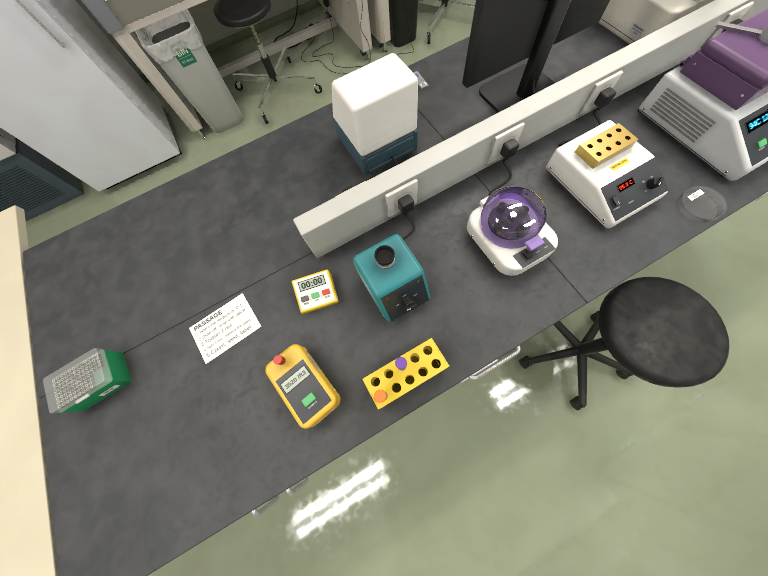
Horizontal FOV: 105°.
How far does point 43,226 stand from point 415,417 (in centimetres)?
258.7

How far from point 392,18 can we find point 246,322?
2.37 metres

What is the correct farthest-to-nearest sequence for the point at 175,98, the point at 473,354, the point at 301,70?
the point at 301,70
the point at 175,98
the point at 473,354

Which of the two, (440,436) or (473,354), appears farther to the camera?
(440,436)

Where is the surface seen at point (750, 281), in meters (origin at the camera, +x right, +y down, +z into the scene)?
(1.763, -0.031, 1.422)

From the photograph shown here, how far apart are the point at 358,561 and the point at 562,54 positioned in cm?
195.6

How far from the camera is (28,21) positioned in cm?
121.8

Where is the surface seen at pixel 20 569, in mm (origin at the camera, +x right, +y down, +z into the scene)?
(-709, 549, 577)

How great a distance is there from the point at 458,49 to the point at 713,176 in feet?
2.64

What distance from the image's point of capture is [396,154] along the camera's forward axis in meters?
0.81

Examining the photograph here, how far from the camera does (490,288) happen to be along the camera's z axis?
69.0cm

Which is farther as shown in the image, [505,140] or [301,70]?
[301,70]

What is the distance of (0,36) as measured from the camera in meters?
1.21

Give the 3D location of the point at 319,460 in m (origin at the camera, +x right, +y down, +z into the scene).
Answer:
(-0.130, 0.349, 0.598)

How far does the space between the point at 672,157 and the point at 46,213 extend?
318.0cm

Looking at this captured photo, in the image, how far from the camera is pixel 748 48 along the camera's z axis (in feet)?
2.07

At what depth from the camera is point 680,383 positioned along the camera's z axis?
809 millimetres

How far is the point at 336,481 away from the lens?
4.205 ft

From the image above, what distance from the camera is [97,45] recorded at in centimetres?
156.7

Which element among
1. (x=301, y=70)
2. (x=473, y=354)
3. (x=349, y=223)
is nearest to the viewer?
(x=473, y=354)

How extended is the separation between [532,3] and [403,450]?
150.8cm

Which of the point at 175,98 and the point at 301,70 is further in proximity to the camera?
the point at 301,70

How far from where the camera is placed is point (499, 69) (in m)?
0.76
